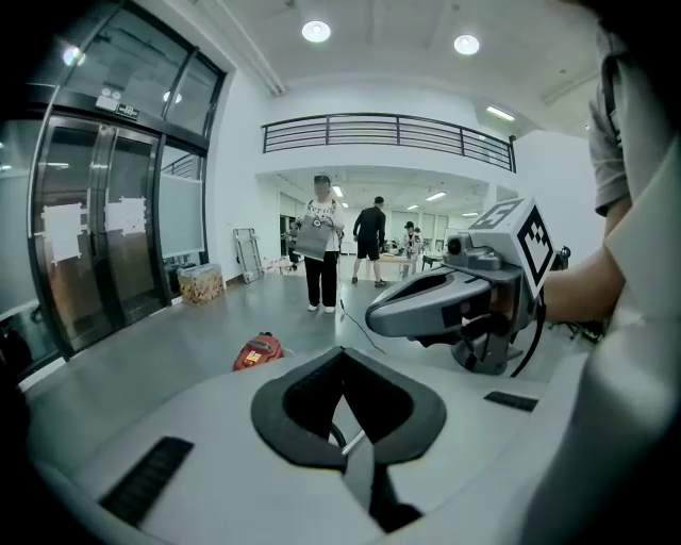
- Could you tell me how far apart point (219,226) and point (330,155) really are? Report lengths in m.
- 2.6 metres
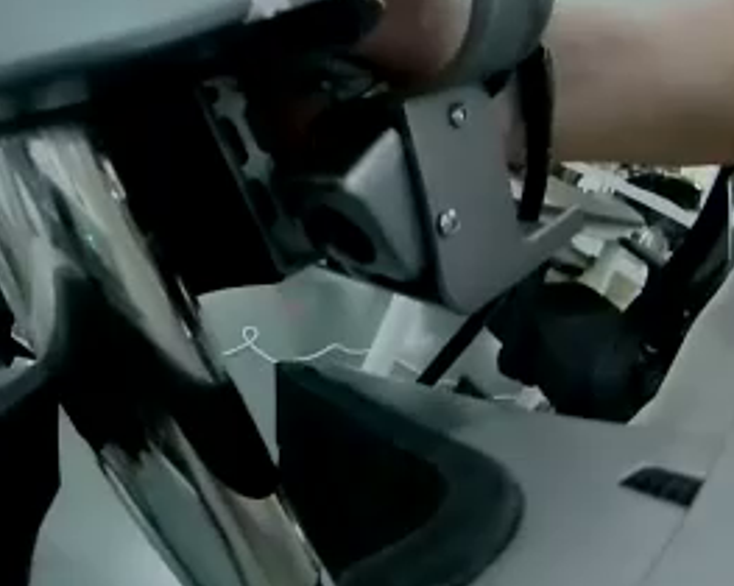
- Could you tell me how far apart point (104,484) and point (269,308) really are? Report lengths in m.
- 1.0 metres
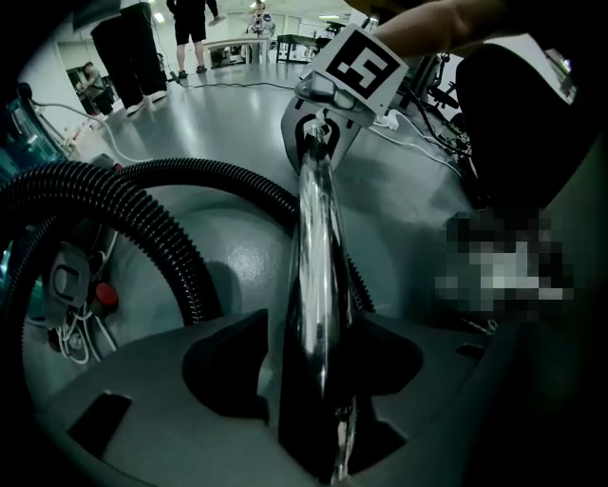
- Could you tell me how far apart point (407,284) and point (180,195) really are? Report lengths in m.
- 0.4 metres
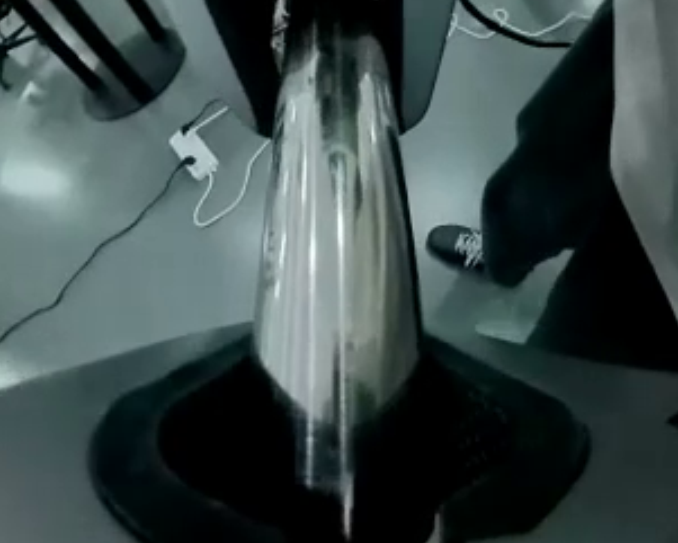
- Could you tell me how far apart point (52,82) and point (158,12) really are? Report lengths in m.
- 0.8 metres
